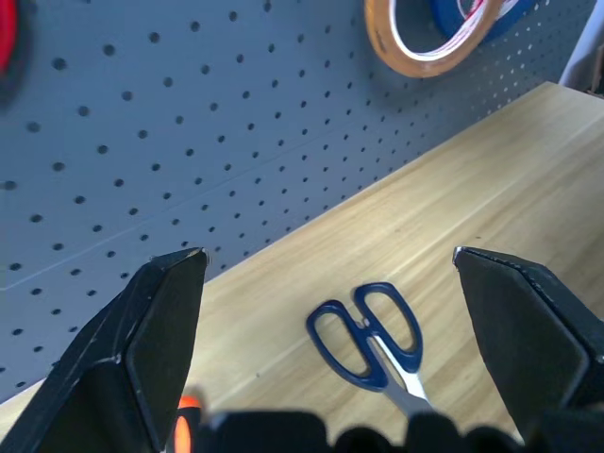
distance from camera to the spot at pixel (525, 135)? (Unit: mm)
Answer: Roughly 467mm
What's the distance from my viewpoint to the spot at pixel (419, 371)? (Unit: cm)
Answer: Roughly 27.4cm
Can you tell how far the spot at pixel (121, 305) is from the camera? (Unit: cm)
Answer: Roughly 7.1cm
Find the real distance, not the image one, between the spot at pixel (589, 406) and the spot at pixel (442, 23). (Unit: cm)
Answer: Roughly 31.6cm
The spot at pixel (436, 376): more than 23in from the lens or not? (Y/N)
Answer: N
